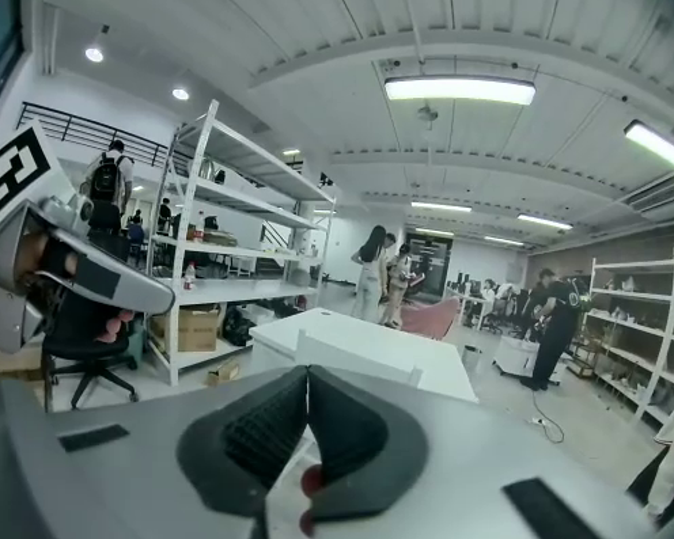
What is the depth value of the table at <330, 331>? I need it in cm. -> 92.8 cm
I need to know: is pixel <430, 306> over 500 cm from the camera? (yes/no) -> No
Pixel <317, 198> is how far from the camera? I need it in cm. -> 283.9 cm
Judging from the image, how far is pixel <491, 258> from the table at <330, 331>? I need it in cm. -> 555.5 cm
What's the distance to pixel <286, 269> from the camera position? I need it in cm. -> 306.5 cm
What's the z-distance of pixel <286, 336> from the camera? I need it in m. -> 0.767 m
